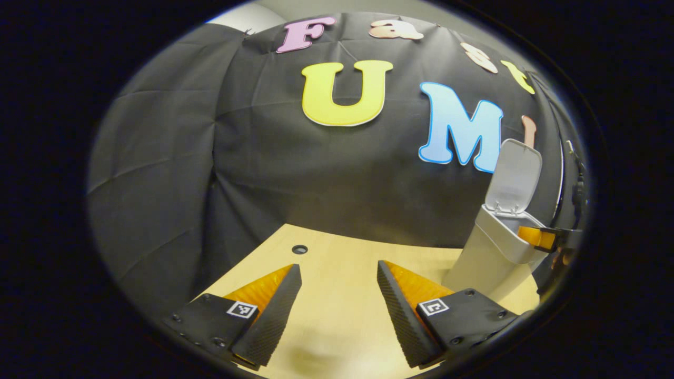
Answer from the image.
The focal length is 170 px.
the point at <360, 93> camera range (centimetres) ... 46.8
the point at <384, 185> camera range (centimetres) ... 54.2
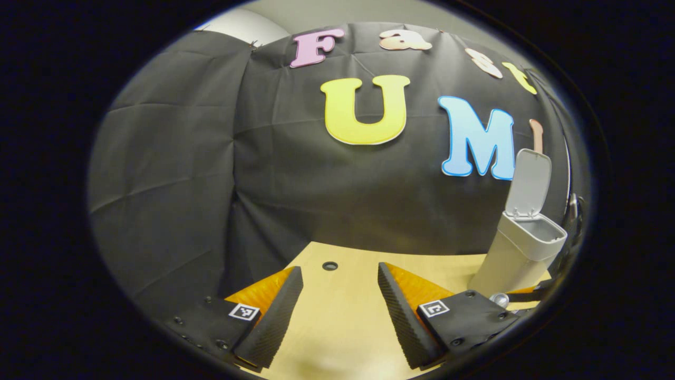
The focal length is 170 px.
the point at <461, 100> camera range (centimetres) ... 39.4
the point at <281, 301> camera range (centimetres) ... 8.4
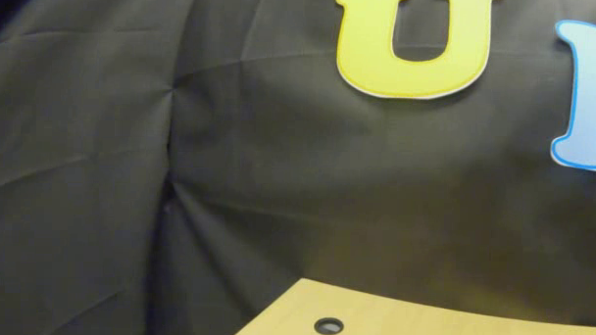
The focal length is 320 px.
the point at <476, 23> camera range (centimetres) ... 45.7
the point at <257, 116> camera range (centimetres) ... 71.3
